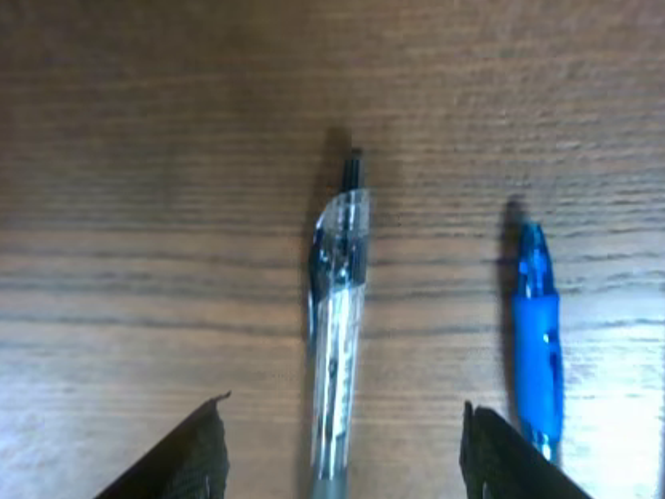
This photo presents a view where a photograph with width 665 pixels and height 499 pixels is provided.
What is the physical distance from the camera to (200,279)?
5.65 inches

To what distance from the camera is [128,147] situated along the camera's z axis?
0.135 meters

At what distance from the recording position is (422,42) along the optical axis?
11.9 centimetres

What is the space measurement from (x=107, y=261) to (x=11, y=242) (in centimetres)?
2.8

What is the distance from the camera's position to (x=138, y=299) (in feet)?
0.485

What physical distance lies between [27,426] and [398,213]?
0.134 m

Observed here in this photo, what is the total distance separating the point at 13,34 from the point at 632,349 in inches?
7.02

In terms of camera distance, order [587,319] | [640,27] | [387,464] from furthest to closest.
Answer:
[387,464] > [587,319] > [640,27]

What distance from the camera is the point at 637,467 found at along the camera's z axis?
0.144 metres

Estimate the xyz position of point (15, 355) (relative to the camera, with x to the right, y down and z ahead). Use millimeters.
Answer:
(-96, 32, 159)

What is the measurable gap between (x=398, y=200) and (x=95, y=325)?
3.72 inches

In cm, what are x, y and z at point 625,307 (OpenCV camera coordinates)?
(7.6, 1.5, 13.1)

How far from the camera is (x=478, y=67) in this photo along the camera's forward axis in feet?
0.391

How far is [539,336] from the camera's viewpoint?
0.126m

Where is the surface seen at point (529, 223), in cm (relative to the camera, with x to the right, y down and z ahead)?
(4.8, -0.6, 12.6)

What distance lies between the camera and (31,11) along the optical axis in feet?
0.422

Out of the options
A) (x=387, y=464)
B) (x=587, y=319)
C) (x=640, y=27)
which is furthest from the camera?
(x=387, y=464)

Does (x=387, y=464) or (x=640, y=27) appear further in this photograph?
(x=387, y=464)

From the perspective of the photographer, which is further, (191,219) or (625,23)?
(191,219)

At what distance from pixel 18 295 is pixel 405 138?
119 millimetres

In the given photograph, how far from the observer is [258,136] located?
0.130 meters

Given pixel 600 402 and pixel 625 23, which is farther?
pixel 600 402
